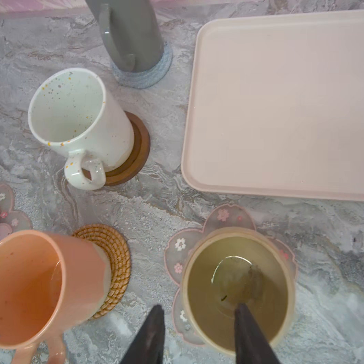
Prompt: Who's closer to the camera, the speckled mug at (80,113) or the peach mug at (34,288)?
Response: peach mug

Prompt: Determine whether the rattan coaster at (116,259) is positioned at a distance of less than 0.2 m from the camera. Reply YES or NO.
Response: NO.

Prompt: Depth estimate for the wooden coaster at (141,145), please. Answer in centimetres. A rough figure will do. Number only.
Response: 33

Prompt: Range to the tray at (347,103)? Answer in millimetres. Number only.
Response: 295

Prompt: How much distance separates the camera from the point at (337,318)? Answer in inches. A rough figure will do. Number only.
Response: 9

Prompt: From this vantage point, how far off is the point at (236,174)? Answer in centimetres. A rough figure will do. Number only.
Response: 30

